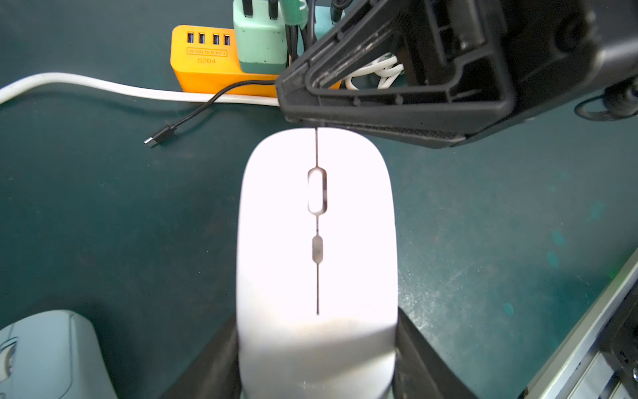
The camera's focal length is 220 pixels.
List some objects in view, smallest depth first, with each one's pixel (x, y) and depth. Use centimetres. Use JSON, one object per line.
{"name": "mint green power adapter", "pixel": [261, 44], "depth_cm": 17.7}
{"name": "orange power strip", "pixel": [203, 59], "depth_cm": 19.3}
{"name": "black USB cable", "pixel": [164, 133], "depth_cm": 19.4}

